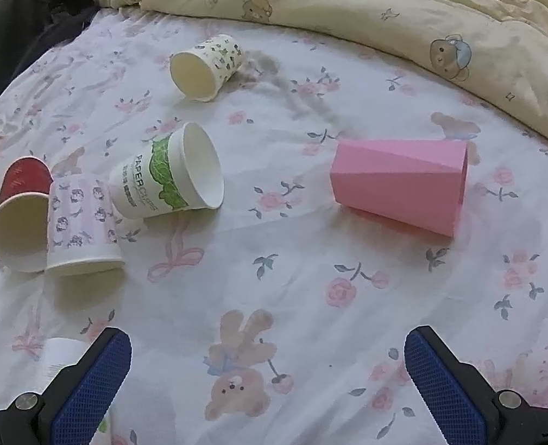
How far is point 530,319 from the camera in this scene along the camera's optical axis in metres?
0.173

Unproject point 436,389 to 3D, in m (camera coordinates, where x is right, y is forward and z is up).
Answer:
(0.051, 0.085, -0.051)

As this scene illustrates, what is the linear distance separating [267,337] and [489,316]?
0.156 meters

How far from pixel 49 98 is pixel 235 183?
16.60 inches

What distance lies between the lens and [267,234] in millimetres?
266

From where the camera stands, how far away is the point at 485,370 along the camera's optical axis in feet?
0.537

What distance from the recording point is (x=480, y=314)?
19.1cm

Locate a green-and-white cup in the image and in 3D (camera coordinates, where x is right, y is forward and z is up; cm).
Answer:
(167,177), at (-8.0, 24.2, 3.4)

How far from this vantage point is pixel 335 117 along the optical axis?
320 mm

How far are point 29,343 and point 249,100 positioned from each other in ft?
1.141

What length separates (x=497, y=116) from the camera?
0.281m

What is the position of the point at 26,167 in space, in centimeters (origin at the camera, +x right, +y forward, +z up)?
(-26.6, 28.6, 6.2)

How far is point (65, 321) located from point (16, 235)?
0.095m

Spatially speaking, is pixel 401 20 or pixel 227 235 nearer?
pixel 227 235

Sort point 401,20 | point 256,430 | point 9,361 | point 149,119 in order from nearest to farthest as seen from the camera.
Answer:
point 256,430
point 9,361
point 401,20
point 149,119

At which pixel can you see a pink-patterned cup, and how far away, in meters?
(80, 227), 0.219 meters

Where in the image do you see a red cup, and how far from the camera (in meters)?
[20, 211], 0.238 meters

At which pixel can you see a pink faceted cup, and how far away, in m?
(400, 183), 0.214 m

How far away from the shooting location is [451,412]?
74mm

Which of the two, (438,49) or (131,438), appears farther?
(438,49)

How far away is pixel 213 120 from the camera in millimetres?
360

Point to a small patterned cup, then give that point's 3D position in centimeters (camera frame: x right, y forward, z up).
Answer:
(204,64), at (-7.6, 33.8, 17.7)
